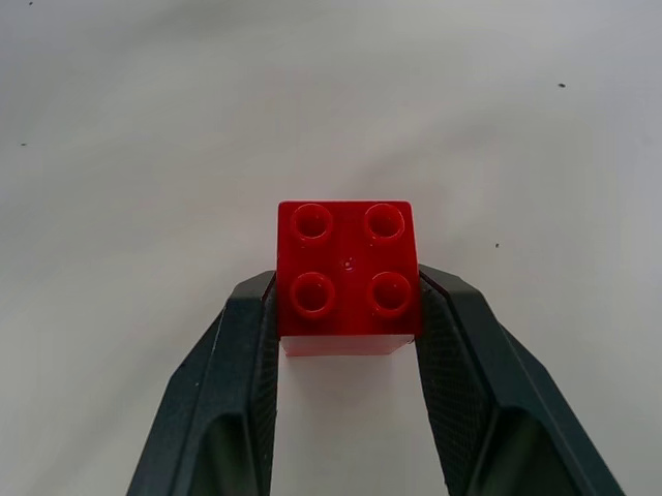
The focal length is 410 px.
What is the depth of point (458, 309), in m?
0.072
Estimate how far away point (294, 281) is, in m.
0.086
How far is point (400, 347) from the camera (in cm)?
9.2
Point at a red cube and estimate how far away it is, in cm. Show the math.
Pixel: (348, 277)
Edges: (276, 278), (418, 278)
Apparent size = 418 − 276 = 142 px
True size ≈ 3.0 cm
Distance from the camera = focal length × true size ÷ apparent size = 410 × 3.0 ÷ 142 = 8.7 cm
